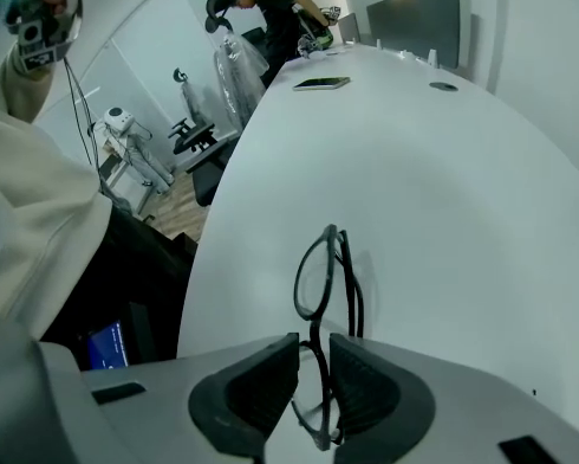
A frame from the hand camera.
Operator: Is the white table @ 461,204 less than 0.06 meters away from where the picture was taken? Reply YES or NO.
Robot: NO.
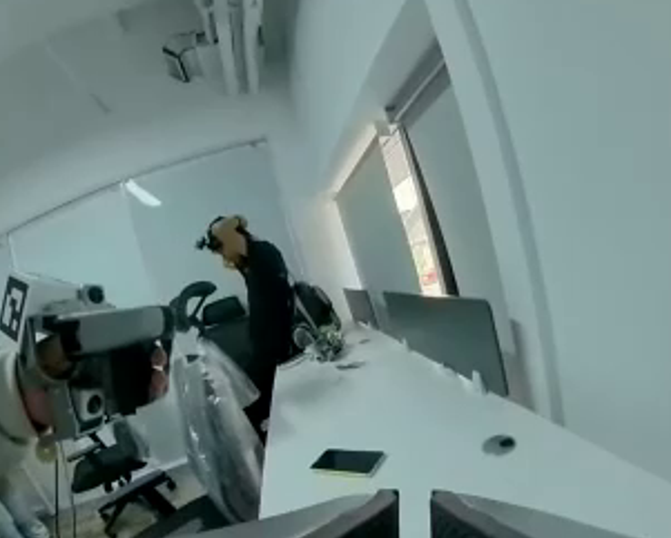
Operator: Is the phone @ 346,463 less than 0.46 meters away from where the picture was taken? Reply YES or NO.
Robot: NO.
